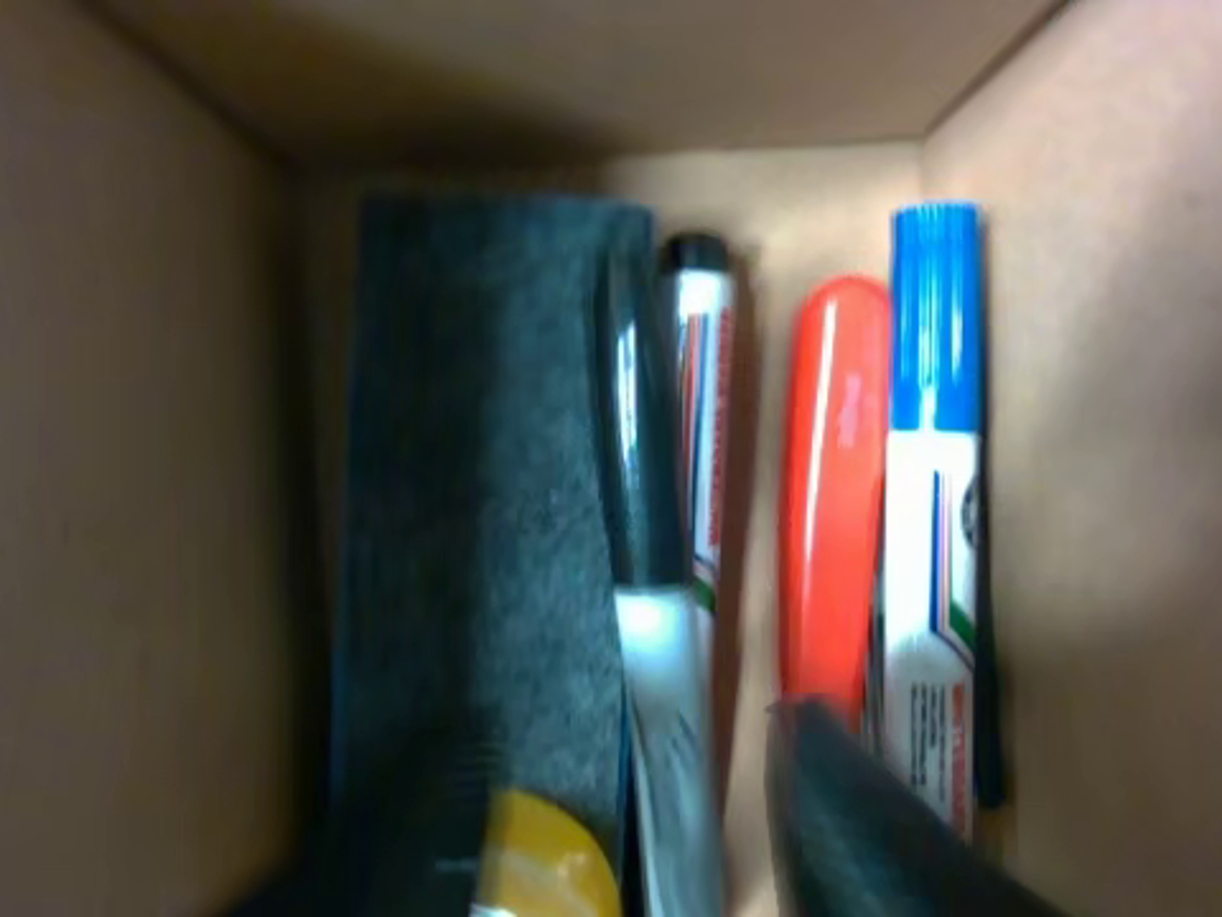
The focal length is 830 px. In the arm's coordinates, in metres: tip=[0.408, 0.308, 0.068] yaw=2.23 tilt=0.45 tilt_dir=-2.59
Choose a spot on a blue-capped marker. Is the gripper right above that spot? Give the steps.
Blue-capped marker: at (930, 500)
Spot straight below the gripper: (617, 663)
Error right in the picture ≈ 0.053 m
Error up in the picture ≈ 0.029 m
Picture right, in the arm's axes = (cos(yaw), sin(yaw)) = (cos(2.23), sin(2.23)) = (-0.612, 0.790)
Picture up, in the arm's axes = (-sin(yaw), cos(yaw)) = (-0.790, -0.612)
Move = error right * picture right + error up * picture up = 0.053 * (-0.612, 0.790) + 0.029 * (-0.790, -0.612) = (-0.055, 0.024) m
Target = tip + move = (0.408, 0.308) + (-0.055, 0.024) = (0.353, 0.332) m
Length of the move = sqrt((-0.055)^2 + 0.024^2) = 0.060 m
Lined up (within 0.02 m)? 0.060 >= 0.02, so no
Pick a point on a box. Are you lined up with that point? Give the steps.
Box: at (105, 156)
Spot straight below the gripper: (617, 663)
Error right in the picture ≈ -0.067 m
Error up in the picture ≈ 0.072 m
Picture right, in the arm's axes = (cos(yaw), sin(yaw)) = (cos(2.23), sin(2.23)) = (-0.612, 0.790)
Picture up, in the arm's axes = (-sin(yaw), cos(yaw)) = (-0.790, -0.612)
Move = error right * picture right + error up * picture up = -0.067 * (-0.612, 0.790) + 0.072 * (-0.790, -0.612) = (-0.016, -0.097) m
Target = tip + move = (0.408, 0.308) + (-0.016, -0.097) = (0.392, 0.211) m
Length of the move = sqrt((-0.016)^2 + (-0.097)^2) = 0.098 m
Lined up (within 0.02 m)? 0.098 >= 0.02, so no
